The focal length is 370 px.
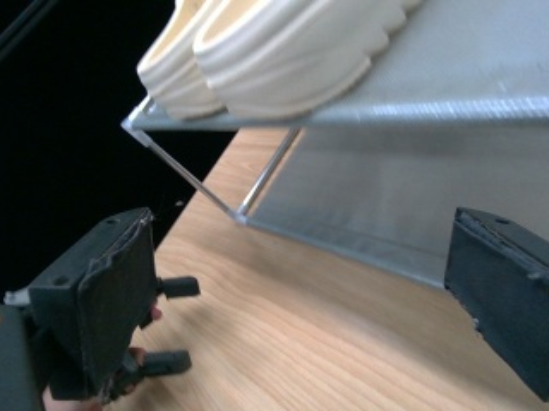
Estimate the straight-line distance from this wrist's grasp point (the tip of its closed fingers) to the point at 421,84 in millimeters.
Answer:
89

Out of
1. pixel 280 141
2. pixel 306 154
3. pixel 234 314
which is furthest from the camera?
pixel 280 141

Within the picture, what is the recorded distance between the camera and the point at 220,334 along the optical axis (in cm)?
42.5

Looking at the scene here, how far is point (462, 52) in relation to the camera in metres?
0.15

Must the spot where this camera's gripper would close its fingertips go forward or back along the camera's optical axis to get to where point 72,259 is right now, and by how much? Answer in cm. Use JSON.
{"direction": "back", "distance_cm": 4.3}

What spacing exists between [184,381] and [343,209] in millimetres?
264

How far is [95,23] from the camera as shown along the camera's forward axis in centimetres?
100.6

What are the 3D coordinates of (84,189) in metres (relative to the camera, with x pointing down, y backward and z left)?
(-0.048, -1.083, 0.558)

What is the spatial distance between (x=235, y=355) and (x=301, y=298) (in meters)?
0.09

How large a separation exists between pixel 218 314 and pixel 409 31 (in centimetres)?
36.5

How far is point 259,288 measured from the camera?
0.43 metres

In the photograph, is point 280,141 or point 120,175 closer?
point 280,141

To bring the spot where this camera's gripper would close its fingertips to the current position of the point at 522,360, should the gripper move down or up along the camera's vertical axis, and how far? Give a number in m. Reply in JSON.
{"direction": "down", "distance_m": 0.023}

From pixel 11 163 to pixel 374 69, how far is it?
42.79 inches

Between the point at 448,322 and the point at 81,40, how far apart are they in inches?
43.63

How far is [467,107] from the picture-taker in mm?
133

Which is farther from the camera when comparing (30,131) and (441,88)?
(30,131)

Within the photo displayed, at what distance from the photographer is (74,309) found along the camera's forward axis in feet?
0.20

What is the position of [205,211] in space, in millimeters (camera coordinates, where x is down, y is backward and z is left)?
(10, -600, 112)

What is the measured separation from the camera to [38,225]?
103.3 cm

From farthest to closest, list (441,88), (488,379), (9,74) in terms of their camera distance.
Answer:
(9,74), (488,379), (441,88)

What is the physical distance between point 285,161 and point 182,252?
0.21 meters

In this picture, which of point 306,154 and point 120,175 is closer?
point 306,154

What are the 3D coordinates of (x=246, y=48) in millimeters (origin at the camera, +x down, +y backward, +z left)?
(-69, -162, 12)

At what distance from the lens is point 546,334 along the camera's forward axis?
0.217ft

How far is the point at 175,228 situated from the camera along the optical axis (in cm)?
62.6

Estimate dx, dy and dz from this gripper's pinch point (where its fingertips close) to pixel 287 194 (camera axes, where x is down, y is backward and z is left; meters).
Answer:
(-0.021, -0.376, -0.010)
